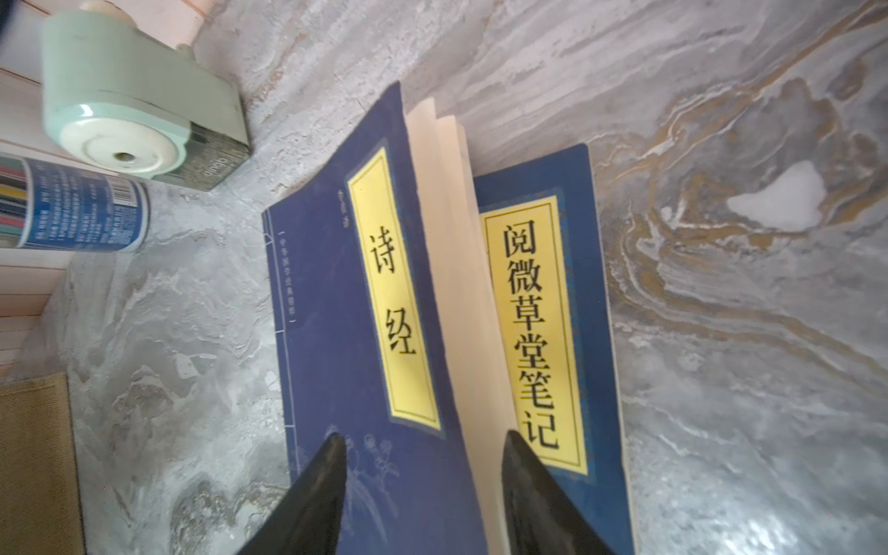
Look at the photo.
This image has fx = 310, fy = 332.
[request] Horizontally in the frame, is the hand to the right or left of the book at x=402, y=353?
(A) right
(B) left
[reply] (A)
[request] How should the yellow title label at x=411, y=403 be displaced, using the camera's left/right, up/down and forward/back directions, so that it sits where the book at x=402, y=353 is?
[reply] 4mm to the left, then 17mm up, then 1mm forward
